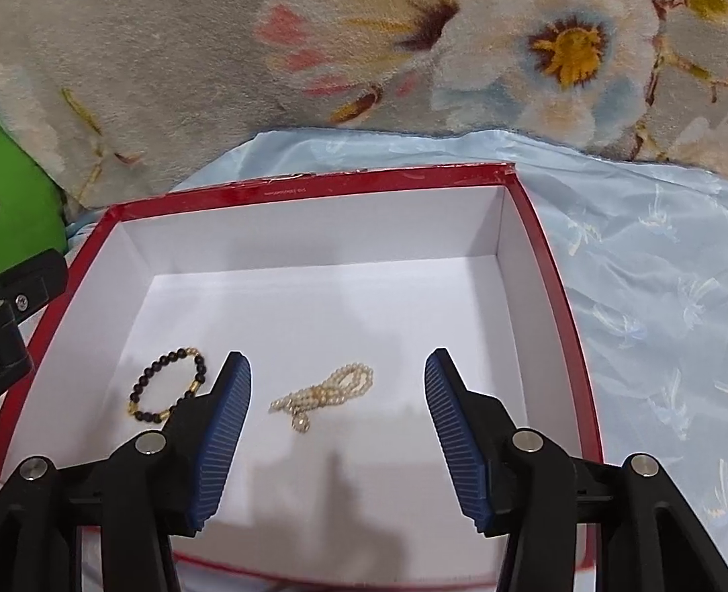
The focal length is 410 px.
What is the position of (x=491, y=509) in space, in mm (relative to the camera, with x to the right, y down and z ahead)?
(24, 40, 68)

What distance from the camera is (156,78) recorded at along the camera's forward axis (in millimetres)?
312

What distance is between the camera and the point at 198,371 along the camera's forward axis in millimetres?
291

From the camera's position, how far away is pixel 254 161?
0.382 meters

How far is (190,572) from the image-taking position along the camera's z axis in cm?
19.9

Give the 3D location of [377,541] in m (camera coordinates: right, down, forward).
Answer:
(0.010, 0.142, 0.211)

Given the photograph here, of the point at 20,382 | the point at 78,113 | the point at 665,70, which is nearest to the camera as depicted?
the point at 20,382

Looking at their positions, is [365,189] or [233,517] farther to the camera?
[365,189]

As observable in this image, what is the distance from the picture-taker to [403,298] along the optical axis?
1.044 ft

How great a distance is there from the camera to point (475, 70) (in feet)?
0.999

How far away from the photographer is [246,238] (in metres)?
0.325

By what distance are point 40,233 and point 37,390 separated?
288 millimetres

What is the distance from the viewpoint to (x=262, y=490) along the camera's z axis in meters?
0.237

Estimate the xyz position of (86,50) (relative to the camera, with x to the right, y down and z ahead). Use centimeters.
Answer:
(-25.7, -22.4, 27.3)

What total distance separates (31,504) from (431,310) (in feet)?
0.920

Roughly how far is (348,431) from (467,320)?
0.380 ft

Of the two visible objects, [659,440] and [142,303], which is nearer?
[659,440]

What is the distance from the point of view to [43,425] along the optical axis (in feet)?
0.704

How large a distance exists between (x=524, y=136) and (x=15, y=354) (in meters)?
0.399

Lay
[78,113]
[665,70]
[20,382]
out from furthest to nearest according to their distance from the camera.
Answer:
[78,113] > [665,70] > [20,382]

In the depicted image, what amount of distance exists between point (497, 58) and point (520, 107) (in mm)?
55

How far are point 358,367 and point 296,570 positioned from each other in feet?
0.465
